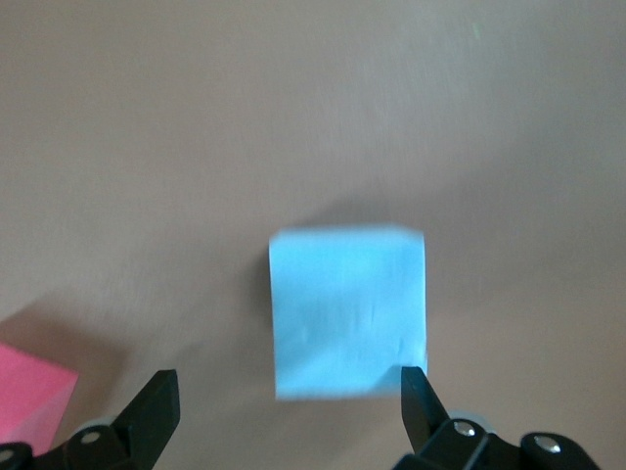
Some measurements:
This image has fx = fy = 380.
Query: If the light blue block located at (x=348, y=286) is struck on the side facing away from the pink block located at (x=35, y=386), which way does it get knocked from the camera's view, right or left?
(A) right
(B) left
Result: B
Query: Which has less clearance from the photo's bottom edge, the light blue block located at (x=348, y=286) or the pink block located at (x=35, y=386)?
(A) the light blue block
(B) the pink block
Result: B
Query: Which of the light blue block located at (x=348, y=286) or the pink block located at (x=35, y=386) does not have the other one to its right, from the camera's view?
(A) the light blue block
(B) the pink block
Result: A
